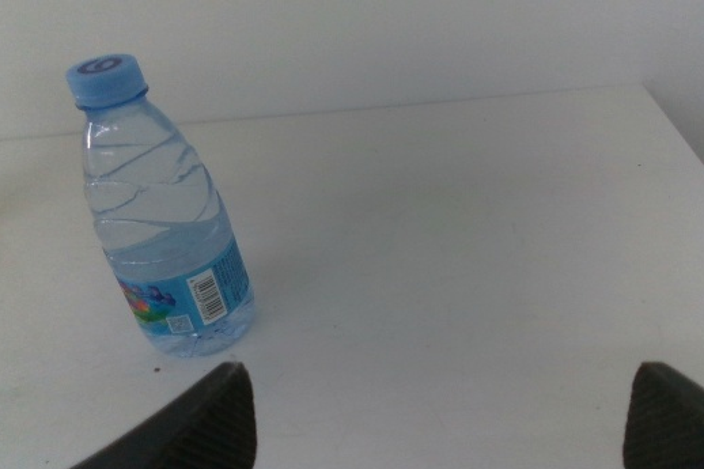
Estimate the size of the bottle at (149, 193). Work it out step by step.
Real span: about 16.5 cm
Edges: (94, 58), (214, 351)
Span in the image = sqrt((214 - 94)^2 + (351 - 58)^2) = 317 px
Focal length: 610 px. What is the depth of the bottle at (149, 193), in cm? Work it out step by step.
Depth = focal length * real span / span in the image = 610 * 16.5 / 317 = 31.8 cm
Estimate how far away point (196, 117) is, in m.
0.636
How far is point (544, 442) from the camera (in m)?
0.286
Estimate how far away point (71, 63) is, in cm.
60.1
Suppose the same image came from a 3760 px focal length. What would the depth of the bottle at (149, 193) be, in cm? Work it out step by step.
Depth = focal length * real span / span in the image = 3760 * 16.5 / 317 = 195.7 cm
